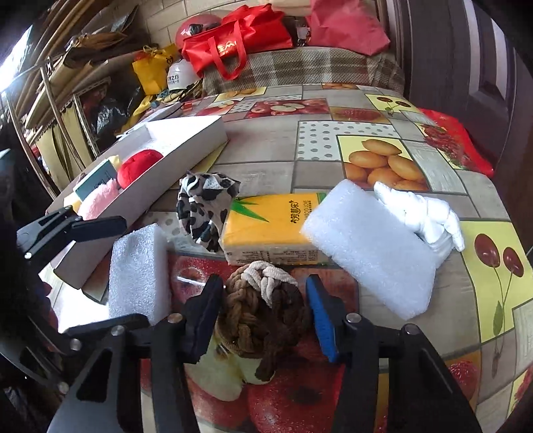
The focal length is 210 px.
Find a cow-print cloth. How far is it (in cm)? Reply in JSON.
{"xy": [206, 210], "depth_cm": 15.0}
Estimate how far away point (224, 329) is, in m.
0.102
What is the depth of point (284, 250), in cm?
12.8
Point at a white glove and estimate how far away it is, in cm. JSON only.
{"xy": [423, 213], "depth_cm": 10.9}
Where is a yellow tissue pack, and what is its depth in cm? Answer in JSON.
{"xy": [269, 225], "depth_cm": 13.2}
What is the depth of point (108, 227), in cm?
13.8
